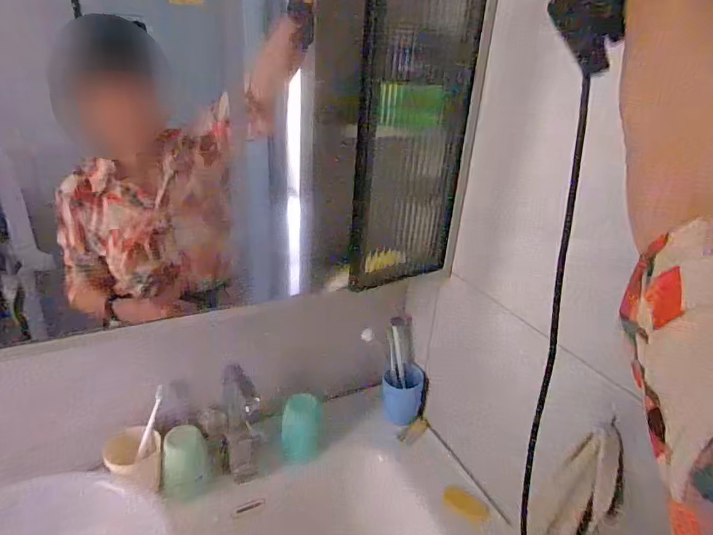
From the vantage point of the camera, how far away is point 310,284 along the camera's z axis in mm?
627

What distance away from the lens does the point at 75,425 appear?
618 mm

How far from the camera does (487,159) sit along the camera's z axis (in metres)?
0.589

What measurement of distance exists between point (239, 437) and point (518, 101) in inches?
24.42

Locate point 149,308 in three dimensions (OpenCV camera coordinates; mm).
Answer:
(-421, 84, 912)

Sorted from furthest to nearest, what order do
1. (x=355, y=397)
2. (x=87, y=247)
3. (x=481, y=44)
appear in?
1. (x=87, y=247)
2. (x=355, y=397)
3. (x=481, y=44)

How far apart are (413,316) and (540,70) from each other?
457mm

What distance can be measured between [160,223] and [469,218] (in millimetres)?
598

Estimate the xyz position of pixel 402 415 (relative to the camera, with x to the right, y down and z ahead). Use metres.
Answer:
(0.084, 0.267, 0.807)

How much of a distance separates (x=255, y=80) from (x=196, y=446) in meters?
0.630

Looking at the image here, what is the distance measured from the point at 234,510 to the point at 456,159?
625 millimetres

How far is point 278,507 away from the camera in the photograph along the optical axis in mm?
709

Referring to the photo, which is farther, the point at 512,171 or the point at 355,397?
the point at 355,397

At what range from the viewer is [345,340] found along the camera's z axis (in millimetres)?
789

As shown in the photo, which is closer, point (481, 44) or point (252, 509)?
point (481, 44)

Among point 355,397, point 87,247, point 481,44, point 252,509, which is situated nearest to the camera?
point 481,44

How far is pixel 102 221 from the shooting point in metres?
0.863

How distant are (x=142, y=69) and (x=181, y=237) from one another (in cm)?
39.2

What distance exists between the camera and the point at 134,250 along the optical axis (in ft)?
2.859

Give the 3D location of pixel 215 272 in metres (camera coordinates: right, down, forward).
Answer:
(-0.299, 0.012, 0.953)

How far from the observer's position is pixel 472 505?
2.167ft

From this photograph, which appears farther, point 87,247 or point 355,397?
point 87,247

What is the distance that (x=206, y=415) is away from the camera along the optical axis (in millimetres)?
693
